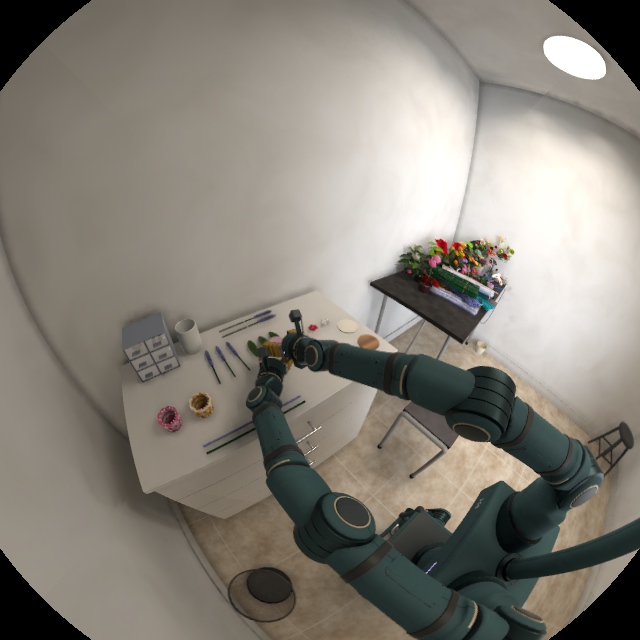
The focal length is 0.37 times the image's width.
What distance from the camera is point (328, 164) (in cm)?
78.1

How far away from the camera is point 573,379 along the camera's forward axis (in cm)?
120.8

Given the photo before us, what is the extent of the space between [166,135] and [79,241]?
0.378 metres

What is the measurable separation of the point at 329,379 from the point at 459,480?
47.71 inches

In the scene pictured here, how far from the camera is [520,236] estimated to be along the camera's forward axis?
1377 mm

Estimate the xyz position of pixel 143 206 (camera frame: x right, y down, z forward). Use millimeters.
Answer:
(-493, -317, 479)

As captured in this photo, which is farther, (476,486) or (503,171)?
(503,171)

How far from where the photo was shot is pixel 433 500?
0.967 metres

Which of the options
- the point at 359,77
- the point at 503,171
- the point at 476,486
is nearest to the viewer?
the point at 359,77

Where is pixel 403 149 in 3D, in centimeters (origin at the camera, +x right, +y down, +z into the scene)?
(43.3, -88.5, 95.5)

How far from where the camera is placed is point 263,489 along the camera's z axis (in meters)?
0.830

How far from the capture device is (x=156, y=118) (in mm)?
355

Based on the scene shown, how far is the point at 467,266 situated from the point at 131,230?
1.998 metres

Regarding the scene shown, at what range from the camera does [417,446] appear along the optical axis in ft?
4.145

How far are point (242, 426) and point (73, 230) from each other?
2.373 feet

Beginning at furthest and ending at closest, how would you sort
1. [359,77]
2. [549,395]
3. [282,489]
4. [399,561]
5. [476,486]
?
[549,395], [476,486], [359,77], [282,489], [399,561]

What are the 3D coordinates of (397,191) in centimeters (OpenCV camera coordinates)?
(41.8, -69.3, 110.3)

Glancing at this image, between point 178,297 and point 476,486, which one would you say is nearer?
point 178,297

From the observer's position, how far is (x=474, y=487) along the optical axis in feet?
3.240

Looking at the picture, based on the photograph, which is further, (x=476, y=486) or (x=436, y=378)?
(x=476, y=486)

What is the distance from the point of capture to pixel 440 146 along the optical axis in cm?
111.0

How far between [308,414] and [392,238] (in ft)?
3.586

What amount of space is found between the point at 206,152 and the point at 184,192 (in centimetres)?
13.5
